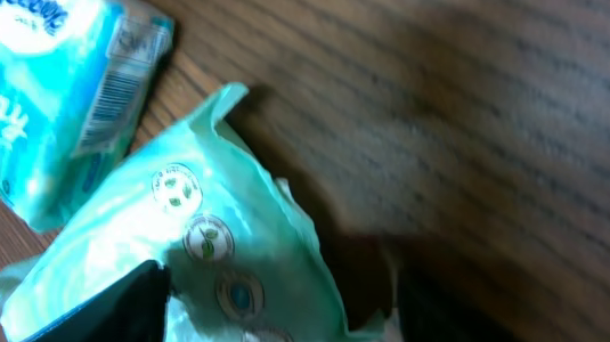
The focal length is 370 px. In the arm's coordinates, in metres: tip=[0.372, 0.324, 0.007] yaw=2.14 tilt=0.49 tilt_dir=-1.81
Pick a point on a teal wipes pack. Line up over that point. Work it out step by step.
Teal wipes pack: at (72, 41)
Where the gripper would land: (290, 282)
Error right in the image ≈ -0.057 m
Error up in the image ≈ 0.063 m
Image right, in the arm's axes = (cos(yaw), sin(yaw)) = (cos(2.14), sin(2.14)) = (-0.539, 0.842)
Image up, in the arm's axes = (-sin(yaw), cos(yaw)) = (-0.842, -0.539)
Move = error right × image right + error up × image up = -0.057 × (-0.539, 0.842) + 0.063 × (-0.842, -0.539) = (-0.022, -0.082) m
New position = tip + move = (0.372, 0.324) + (-0.022, -0.082) = (0.350, 0.242) m
Distance to move = √((-0.022)² + (-0.082)²) = 0.085 m
Lined up before moving (within 0.02 m)? 0.085 ≥ 0.02, so no
